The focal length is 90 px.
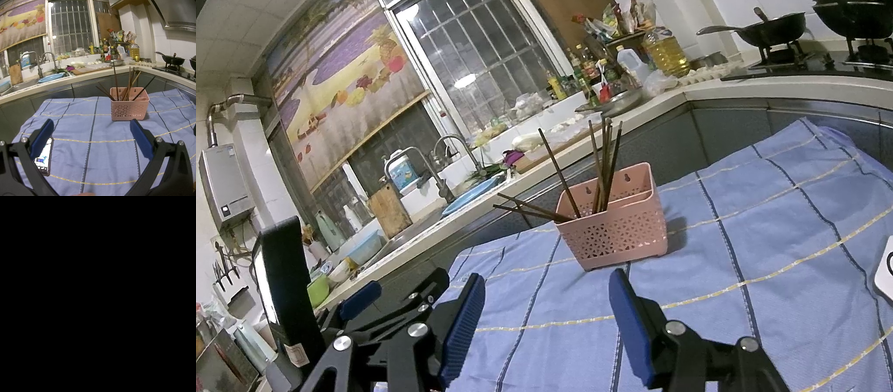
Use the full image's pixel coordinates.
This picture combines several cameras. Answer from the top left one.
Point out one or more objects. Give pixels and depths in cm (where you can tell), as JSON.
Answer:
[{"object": "sink counter", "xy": [30, 84]}, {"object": "pink perforated utensil basket", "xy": [130, 106], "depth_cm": 35.5}, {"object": "phone", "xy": [45, 156], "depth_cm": 23.8}, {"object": "wok", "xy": [173, 60]}, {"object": "blue striped cloth", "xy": [90, 135], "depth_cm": 33.5}]

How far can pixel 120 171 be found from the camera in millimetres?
207

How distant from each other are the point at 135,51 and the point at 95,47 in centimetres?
58.8

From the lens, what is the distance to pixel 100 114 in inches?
17.79

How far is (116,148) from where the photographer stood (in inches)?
11.07

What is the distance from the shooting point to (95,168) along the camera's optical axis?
221 mm

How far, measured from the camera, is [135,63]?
1.07 meters

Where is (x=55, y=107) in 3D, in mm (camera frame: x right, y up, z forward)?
(-258, -56, 524)

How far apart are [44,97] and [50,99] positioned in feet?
0.36

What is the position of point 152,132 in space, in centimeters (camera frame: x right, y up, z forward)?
(22.3, -14.0, 31.6)

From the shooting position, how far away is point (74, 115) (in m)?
0.45

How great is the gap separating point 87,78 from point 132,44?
83.6 cm

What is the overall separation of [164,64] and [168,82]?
0.61 m

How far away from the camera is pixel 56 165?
8.56 inches

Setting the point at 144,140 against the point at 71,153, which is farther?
the point at 71,153

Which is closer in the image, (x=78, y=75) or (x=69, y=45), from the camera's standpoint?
(x=78, y=75)

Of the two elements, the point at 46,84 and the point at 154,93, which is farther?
the point at 46,84

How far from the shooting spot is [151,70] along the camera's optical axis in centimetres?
81.6
